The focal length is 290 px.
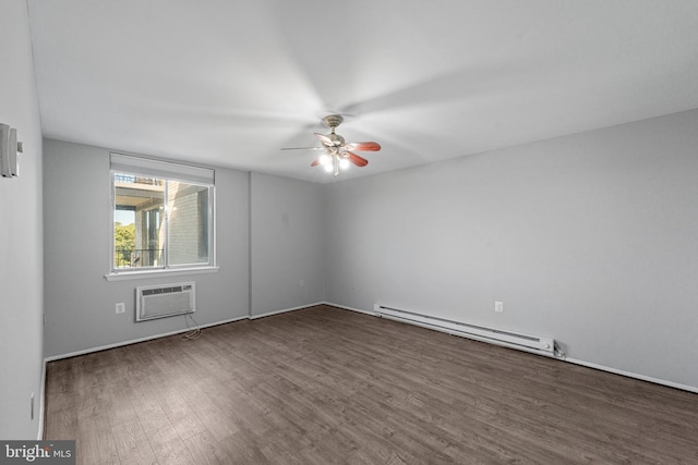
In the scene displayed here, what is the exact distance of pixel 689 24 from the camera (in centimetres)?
161

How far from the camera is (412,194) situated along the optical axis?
15.4ft

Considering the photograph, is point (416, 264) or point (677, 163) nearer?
point (677, 163)

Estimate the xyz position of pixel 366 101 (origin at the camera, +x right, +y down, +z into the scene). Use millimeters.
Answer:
(151, -1102, 2471)

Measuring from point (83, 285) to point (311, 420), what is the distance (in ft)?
10.6

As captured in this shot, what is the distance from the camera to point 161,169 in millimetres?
4121

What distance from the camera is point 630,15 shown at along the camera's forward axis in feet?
5.06

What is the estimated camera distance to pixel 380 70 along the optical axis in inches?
79.5

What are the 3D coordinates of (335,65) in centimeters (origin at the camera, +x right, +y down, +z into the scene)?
(-9, -112, 197)

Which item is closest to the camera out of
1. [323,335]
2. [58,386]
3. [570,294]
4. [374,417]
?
[374,417]

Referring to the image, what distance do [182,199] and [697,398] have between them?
6.17 metres

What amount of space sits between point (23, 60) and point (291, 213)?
14.0ft

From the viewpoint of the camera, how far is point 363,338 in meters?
4.05

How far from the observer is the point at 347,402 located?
2463 millimetres

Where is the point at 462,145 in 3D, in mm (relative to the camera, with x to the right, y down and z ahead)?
(1424, -1090, 3666)

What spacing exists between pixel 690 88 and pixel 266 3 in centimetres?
321

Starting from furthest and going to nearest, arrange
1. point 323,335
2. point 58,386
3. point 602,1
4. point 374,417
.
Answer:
point 323,335 → point 58,386 → point 374,417 → point 602,1

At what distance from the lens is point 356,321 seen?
4.82 metres

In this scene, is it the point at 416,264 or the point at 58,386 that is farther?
the point at 416,264

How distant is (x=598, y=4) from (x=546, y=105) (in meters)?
1.20

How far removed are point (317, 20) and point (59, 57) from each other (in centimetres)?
167

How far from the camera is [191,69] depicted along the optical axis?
2.00 metres

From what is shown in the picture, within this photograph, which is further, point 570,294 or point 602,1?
point 570,294
